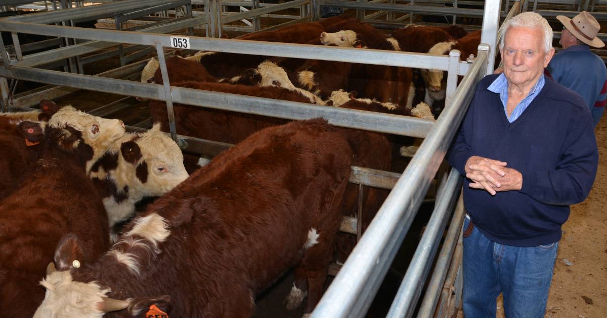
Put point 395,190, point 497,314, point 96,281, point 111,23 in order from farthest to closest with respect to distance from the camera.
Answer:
point 111,23, point 497,314, point 96,281, point 395,190

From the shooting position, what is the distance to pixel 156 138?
3689 mm

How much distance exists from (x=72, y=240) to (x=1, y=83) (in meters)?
3.30

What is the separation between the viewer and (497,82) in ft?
6.79

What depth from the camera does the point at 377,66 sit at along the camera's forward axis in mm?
6363

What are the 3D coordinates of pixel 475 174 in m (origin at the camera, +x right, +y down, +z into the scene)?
(0.71, 0.06, 1.88)

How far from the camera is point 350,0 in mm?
9594

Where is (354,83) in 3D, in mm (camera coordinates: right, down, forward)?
(725, -1086, 6508)

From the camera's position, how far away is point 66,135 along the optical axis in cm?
353

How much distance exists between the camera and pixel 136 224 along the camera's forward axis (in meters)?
2.33

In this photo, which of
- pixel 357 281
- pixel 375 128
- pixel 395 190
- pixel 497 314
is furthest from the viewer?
pixel 497 314

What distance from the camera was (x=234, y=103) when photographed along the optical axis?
3.25 m

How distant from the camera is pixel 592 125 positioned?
1914 mm

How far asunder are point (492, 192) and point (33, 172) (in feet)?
10.1

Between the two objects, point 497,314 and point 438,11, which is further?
point 438,11

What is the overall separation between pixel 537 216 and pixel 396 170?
3.74m

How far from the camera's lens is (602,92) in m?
3.93

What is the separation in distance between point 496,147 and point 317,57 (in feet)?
4.22

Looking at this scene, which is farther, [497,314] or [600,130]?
[600,130]

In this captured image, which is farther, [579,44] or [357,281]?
[579,44]

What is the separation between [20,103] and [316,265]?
137 inches

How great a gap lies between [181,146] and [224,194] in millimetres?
1543

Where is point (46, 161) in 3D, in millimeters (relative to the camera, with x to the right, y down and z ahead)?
(-1884, 17, 3348)
